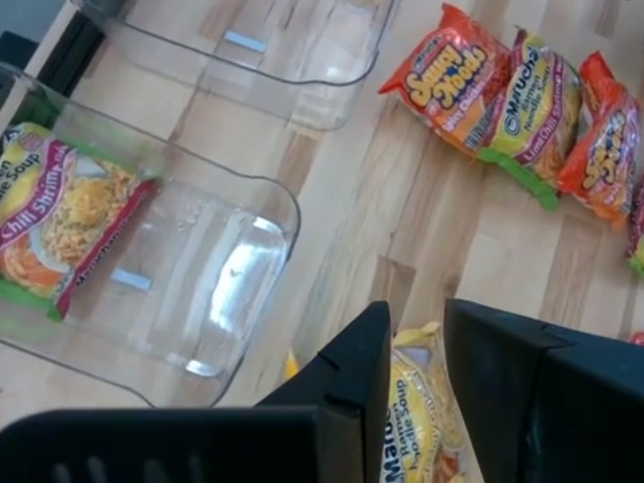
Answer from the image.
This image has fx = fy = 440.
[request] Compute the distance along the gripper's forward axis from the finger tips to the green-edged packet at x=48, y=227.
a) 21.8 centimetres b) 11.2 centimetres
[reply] a)
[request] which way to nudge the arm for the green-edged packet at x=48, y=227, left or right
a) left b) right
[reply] a)
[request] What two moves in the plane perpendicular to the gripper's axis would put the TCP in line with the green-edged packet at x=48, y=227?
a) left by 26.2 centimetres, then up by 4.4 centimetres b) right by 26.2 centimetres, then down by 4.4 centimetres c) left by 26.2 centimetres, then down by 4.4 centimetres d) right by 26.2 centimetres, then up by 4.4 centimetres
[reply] c)
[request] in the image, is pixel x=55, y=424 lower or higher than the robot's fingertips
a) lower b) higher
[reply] a)
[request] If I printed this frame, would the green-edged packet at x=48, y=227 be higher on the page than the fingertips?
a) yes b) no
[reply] a)
